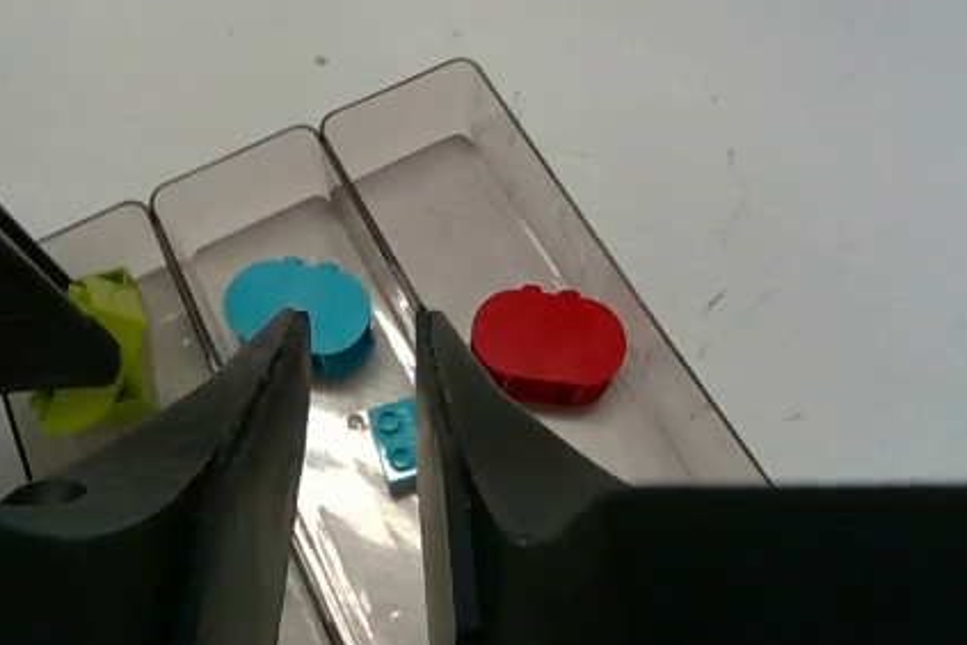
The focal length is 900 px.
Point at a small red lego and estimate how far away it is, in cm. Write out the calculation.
Position in the image: (552, 346)
Edge pixels: (541, 401), (555, 292)
Size in the image = sqrt((555 - 541)^2 + (401 - 292)^2) = 110 px
Actual size ≈ 4.6 cm
Depth = focal length * actual size / size in the image = 900 * 4.6 / 110 = 37.6 cm
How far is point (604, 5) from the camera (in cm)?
49.2
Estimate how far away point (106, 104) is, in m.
0.48
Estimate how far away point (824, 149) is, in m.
0.44
